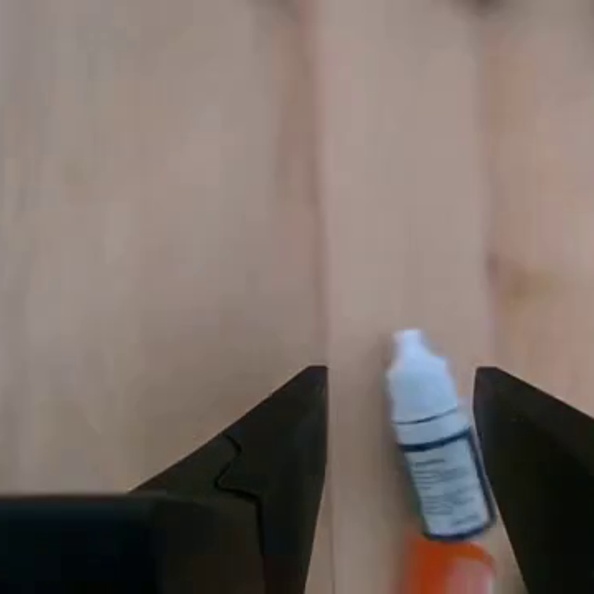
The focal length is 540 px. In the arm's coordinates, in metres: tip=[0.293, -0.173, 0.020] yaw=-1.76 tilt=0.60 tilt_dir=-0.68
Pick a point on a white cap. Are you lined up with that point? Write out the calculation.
White cap: pixel (419, 383)
Where the gripper would land if lowered vertically: (363, 394)
Offset right in the image: about 0.009 m
Offset up in the image: about 0.003 m
Image right, in the arm's axes = (cos(yaw), sin(yaw)) = (cos(-1.76), sin(-1.76)) = (-0.188, -0.982)
Image up, in the arm's axes = (-sin(yaw), cos(yaw)) = (0.982, -0.188)
Move = offset right * image right + offset up * image up = 0.009 * (-0.188, -0.982) + 0.003 * (0.982, -0.188) = (0.001, -0.009) m
Target = tip + move = (0.293, -0.173) + (0.001, -0.009) = (0.294, -0.182) m
Length of the move = sqrt(0.001^2 + (-0.009)^2) = 0.009 m
Lined up (within 0.02 m)? 0.009 < 0.02, so yes
